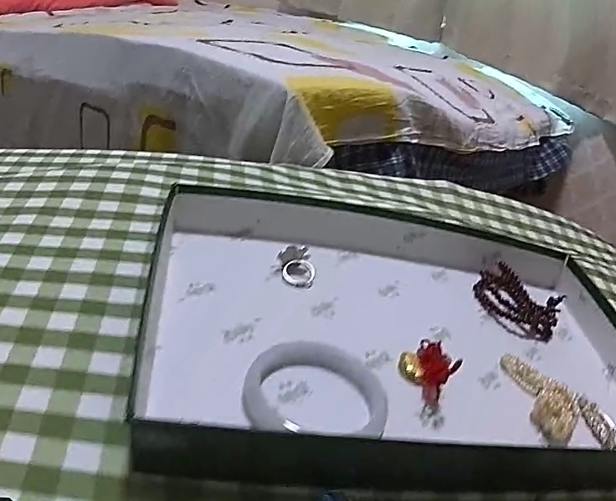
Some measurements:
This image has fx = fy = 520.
The depth of point column 92, row 54 is 80 centimeters.
Given point column 550, row 370 and point column 217, row 116, the farther one from the lens is point column 217, row 116.
Depth comparison of point column 204, row 193 and point column 357, row 348: the farther is point column 204, row 193.
The real-world distance between point column 357, row 348 and point column 550, row 370 is approximately 14 centimeters.
The distance from the camera to point column 271, row 271 is 33 centimeters.
